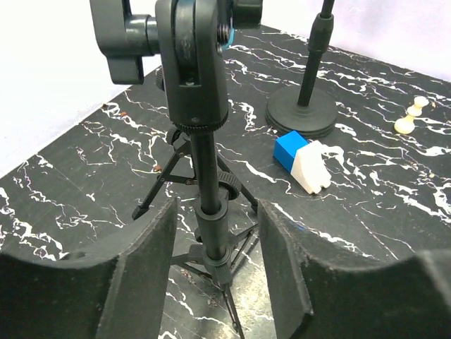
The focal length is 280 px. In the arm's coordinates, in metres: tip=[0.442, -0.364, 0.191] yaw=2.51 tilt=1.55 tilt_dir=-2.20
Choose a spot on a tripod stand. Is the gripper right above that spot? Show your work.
Tripod stand: at (206, 177)
Where the gripper would land: (216, 205)
Error right in the picture ≈ -0.003 m
Error up in the picture ≈ -0.005 m, ignoring height (the point only appears above the landing spot because of the viewpoint)
Picture right, in the arm's axes = (cos(yaw), sin(yaw)) = (cos(2.51), sin(2.51)) = (-0.807, 0.590)
Picture up, in the arm's axes = (-sin(yaw), cos(yaw)) = (-0.590, -0.807)
Move = error right × picture right + error up × picture up = -0.003 × (-0.807, 0.590) + (-0.005) × (-0.590, -0.807) = (0.005, 0.002) m
New position = tip + move = (0.442, -0.364) + (0.005, 0.002) = (0.447, -0.362) m
Distance to move = √(0.005² + 0.002²) = 0.005 m
Lined up (within 0.02 m)? 0.005 < 0.02, so yes
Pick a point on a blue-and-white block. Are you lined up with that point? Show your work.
Blue-and-white block: at (303, 159)
Where the gripper would land: (216, 205)
Error right in the picture ≈ 0.096 m
Error up in the picture ≈ 0.138 m
Picture right, in the arm's axes = (cos(yaw), sin(yaw)) = (cos(2.51), sin(2.51)) = (-0.807, 0.590)
Picture up, in the arm's axes = (-sin(yaw), cos(yaw)) = (-0.590, -0.807)
Move = error right × picture right + error up × picture up = 0.096 × (-0.807, 0.590) + 0.138 × (-0.590, -0.807) = (-0.159, -0.055) m
New position = tip + move = (0.442, -0.364) + (-0.159, -0.055) = (0.283, -0.419) m
Distance to move = √((-0.159)² + (-0.055)²) = 0.168 m
Lined up (within 0.02 m)? 0.168 ≥ 0.02, so no
